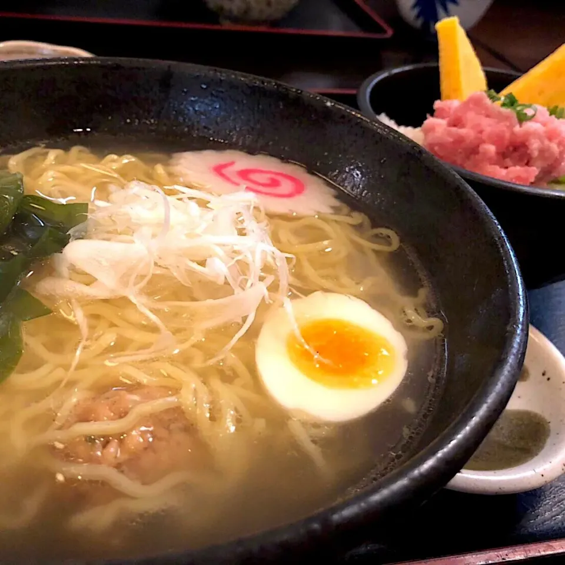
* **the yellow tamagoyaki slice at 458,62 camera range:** 43.3 cm
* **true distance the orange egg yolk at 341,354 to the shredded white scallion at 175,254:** 6.5 cm
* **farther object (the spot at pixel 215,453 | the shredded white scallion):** The shredded white scallion
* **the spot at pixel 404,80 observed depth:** 46.2 cm
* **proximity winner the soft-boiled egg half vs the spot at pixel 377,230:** The soft-boiled egg half
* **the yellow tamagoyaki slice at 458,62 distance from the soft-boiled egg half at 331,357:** 20.0 cm
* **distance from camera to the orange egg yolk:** 29.7 cm
